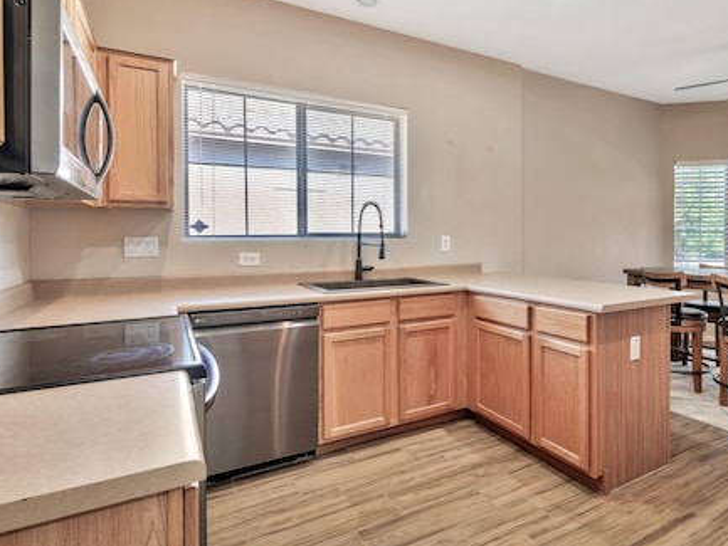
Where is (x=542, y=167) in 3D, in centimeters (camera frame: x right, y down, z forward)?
(169, -101, 421)

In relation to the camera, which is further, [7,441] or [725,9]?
[725,9]

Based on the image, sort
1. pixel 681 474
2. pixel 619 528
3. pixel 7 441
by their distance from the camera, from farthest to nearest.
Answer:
pixel 681 474 > pixel 619 528 > pixel 7 441

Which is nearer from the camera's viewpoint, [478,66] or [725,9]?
[725,9]

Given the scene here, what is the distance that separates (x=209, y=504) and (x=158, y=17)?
2624mm

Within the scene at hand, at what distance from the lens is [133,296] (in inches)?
106

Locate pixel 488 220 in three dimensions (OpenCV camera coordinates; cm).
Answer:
(107, -45, 387)

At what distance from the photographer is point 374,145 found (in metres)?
3.46

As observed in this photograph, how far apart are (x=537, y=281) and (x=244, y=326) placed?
1.85 metres

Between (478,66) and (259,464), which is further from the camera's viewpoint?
(478,66)

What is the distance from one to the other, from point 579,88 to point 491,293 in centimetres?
295

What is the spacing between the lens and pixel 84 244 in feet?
9.04

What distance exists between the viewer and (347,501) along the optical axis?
7.51ft

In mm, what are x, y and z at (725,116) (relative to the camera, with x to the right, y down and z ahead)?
(3985, -1724, 4591)

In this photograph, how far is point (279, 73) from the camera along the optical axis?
312 cm

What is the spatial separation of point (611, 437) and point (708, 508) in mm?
490

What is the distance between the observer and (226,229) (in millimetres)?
3092

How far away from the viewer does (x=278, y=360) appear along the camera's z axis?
2.53 metres

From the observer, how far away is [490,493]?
89.2 inches

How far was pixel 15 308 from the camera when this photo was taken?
2.33 metres

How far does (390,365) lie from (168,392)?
6.05 ft

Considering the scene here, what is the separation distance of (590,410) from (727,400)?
1.82 m

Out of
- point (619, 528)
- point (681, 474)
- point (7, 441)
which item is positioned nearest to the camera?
point (7, 441)
